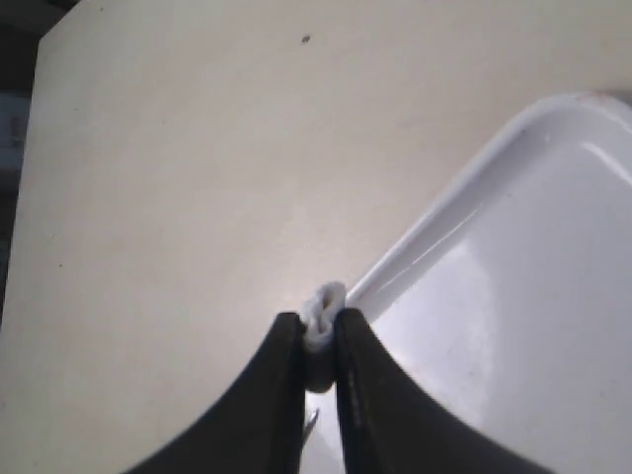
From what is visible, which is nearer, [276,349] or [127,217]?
[276,349]

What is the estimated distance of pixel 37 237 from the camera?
0.657 metres

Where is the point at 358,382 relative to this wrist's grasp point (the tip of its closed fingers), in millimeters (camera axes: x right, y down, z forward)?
(6, -5, -37)

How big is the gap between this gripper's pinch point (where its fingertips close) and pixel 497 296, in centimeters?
11.4

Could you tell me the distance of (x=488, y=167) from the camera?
0.212 metres

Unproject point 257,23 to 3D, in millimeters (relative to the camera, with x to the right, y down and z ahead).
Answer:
(-42, -142, 360)

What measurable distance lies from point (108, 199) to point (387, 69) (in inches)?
13.95

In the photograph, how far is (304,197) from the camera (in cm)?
29.9

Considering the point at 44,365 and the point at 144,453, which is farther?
the point at 44,365

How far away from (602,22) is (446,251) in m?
0.111

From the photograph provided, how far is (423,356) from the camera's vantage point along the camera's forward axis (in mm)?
226

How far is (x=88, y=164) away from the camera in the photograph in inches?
21.94

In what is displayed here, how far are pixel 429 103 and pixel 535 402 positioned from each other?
143 mm

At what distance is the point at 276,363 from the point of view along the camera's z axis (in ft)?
0.296

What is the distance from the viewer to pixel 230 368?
0.328 m

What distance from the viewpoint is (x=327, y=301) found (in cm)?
11.9

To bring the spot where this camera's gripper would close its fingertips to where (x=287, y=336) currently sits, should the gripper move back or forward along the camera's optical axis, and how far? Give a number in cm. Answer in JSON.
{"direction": "back", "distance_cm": 1.9}

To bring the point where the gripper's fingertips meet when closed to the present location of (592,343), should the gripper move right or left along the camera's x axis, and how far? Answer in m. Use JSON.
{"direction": "right", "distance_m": 0.100}

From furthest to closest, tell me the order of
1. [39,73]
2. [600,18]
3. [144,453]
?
1. [39,73]
2. [144,453]
3. [600,18]

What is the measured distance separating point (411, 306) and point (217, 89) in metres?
0.242

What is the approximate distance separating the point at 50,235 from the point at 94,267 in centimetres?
15.3

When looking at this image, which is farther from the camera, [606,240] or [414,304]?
[414,304]

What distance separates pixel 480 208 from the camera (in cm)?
21.6

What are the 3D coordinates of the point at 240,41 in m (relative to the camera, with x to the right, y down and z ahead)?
(-0.056, -0.133, 0.372)

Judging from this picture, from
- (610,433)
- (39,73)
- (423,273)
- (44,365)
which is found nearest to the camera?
(610,433)

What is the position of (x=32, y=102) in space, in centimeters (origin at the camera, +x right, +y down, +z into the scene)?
(-43.3, -17.6, 75.3)

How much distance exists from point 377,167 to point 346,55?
7.6cm
